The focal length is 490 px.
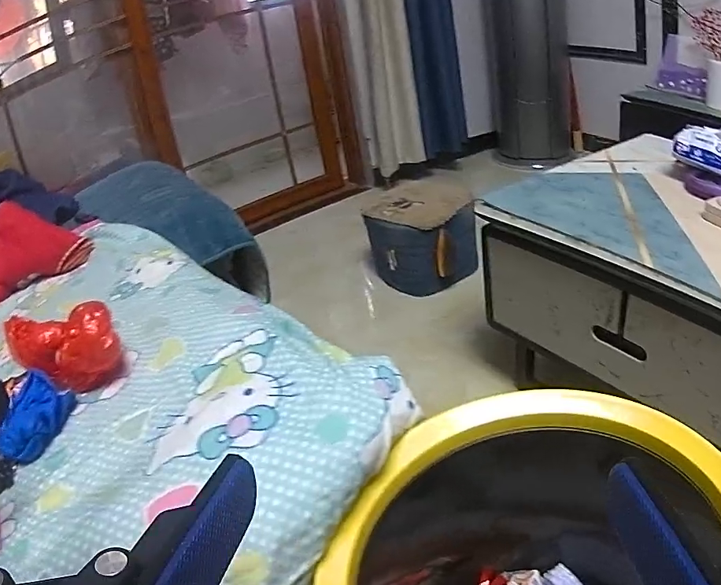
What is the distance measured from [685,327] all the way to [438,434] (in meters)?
0.46

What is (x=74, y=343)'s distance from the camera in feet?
1.07

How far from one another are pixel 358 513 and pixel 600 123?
245.9 cm

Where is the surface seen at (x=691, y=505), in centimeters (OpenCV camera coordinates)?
(21.8, 14.1, 24.3)

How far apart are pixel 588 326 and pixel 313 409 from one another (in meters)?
0.61

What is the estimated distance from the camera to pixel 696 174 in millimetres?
756

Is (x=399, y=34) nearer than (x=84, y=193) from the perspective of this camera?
No

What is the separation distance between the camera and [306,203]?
7.436ft

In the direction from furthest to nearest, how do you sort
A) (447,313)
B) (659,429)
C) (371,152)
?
(371,152) → (447,313) → (659,429)

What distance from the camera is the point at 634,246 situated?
634 millimetres

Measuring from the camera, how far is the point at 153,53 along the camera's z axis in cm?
164.8

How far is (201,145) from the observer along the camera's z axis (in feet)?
6.47

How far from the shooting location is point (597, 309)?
0.70 meters

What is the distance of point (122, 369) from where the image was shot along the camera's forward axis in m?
0.36

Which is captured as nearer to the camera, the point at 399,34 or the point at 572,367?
the point at 572,367

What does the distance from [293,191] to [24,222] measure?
1.72 metres

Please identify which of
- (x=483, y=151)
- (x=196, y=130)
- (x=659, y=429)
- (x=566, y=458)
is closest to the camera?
(x=659, y=429)

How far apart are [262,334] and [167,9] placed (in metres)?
1.92

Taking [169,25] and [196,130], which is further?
[196,130]

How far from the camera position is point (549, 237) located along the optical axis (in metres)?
0.71

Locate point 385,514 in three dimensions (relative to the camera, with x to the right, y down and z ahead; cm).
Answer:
(1.3, 14.3, 28.9)

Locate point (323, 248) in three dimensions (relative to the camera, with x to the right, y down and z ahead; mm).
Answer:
(-143, -166, 1833)

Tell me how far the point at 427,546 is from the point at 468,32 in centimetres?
238.5
